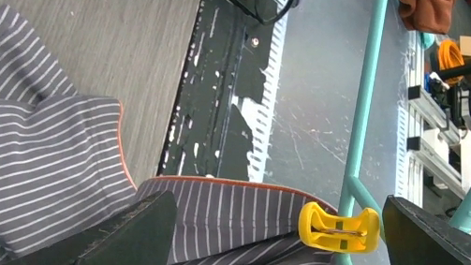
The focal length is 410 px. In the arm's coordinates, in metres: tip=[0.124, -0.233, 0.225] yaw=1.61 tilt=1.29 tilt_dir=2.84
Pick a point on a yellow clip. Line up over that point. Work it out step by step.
Yellow clip: pixel (340, 234)
Going straight down, the gripper lands at: (51, 229)
Gap right in the picture ≈ 0.023 m
Gap up in the picture ≈ -0.011 m
Picture right, in the arm's axes = (cos(yaw), sin(yaw)) = (cos(1.61), sin(1.61)) = (-0.039, 0.999)
Picture up, in the arm's axes = (-sin(yaw), cos(yaw)) = (-0.999, -0.039)
Move = gap right · picture right + gap up · picture up = 0.023 · (-0.039, 0.999) + (-0.011) · (-0.999, -0.039) = (0.010, 0.023) m
Target = tip + move = (0.124, -0.233) + (0.010, 0.023) = (0.134, -0.210) m
Length of the move = √(0.010² + 0.023²) = 0.025 m
Lined up before the move (within 0.02 m)? 0.025 ≥ 0.02, so no
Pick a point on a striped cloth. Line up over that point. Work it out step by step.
Striped cloth: pixel (20, 140)
Going straight down, the gripper lands at: (51, 229)
Gap right in the picture ≈ -0.035 m
Gap up in the picture ≈ 0.052 m
Picture right, in the arm's axes = (cos(yaw), sin(yaw)) = (cos(1.61), sin(1.61)) = (-0.039, 0.999)
Picture up, in the arm's axes = (-sin(yaw), cos(yaw)) = (-0.999, -0.039)
Move = gap right · picture right + gap up · picture up = -0.035 · (-0.039, 0.999) + 0.052 · (-0.999, -0.039) = (-0.051, -0.037) m
Target = tip + move = (0.124, -0.233) + (-0.051, -0.037) = (0.073, -0.270) m
Length of the move = √((-0.051)² + (-0.037)²) = 0.063 m
Lined up before the move (within 0.02 m)? 0.063 ≥ 0.02, so no
